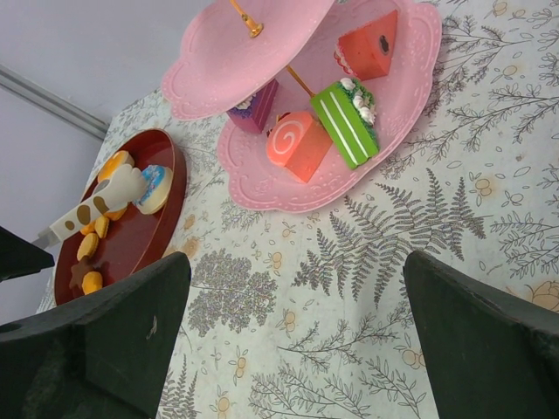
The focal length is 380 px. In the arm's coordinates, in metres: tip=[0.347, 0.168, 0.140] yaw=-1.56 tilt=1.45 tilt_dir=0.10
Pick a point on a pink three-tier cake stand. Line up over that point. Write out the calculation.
Pink three-tier cake stand: pixel (237, 54)
Going straight down, the gripper lands at: (428, 328)
Error right in the picture: about -0.083 m
Error up in the picture: about 0.223 m
Picture right, in the arm's axes = (cos(yaw), sin(yaw)) = (cos(-1.56), sin(-1.56)) = (0.011, -1.000)
Picture up, in the arm's axes = (-sin(yaw), cos(yaw)) = (1.000, 0.011)
Move = error right * picture right + error up * picture up = -0.083 * (0.011, -1.000) + 0.223 * (1.000, 0.011) = (0.222, 0.085) m
Goal = tip + move = (0.347, 0.168) + (0.222, 0.085) = (0.569, 0.253) m
Distance to move = sqrt(0.222^2 + 0.085^2) = 0.238 m
Lined up before moving (within 0.02 m)? 0.238 >= 0.02, so no
